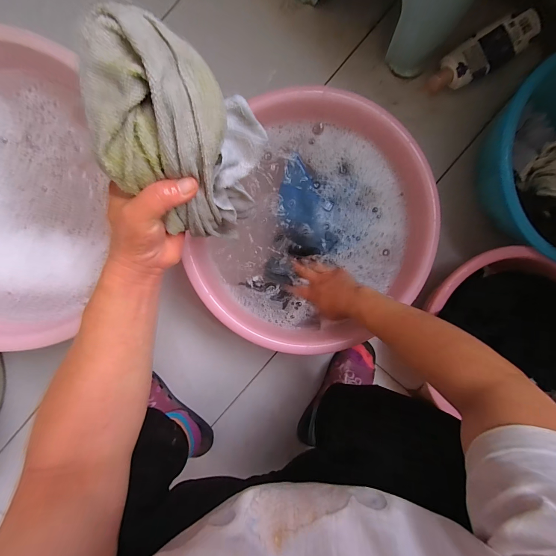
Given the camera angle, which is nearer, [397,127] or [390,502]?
[390,502]

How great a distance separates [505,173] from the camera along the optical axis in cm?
45.7

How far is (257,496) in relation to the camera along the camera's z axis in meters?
0.272

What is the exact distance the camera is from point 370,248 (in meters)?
0.489

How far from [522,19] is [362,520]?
0.799 metres

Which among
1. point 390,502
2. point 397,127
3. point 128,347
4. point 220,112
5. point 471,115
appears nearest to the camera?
point 220,112

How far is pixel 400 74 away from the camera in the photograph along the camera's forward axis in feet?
1.744

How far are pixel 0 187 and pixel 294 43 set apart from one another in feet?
1.803

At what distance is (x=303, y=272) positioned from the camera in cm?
49.5

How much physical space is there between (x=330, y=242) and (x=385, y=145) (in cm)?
17.5

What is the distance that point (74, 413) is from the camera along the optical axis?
24.9 centimetres

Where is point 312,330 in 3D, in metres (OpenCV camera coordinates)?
(0.061, 0.091, 0.496)

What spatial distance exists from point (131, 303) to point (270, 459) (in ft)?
1.734

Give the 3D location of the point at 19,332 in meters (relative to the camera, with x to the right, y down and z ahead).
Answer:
(-0.388, 0.081, 0.428)

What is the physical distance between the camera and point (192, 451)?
0.545m

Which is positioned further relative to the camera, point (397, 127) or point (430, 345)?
point (397, 127)

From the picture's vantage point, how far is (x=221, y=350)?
60.4cm

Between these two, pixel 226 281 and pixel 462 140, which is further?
pixel 462 140

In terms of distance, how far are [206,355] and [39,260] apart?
330 millimetres

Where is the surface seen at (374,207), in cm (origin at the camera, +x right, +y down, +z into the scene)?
(16.7, -12.2, 48.2)

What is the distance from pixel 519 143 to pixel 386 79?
0.273 m

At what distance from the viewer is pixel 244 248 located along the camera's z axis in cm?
48.9

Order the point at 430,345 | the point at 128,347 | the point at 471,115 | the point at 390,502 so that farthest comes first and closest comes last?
1. the point at 471,115
2. the point at 430,345
3. the point at 128,347
4. the point at 390,502
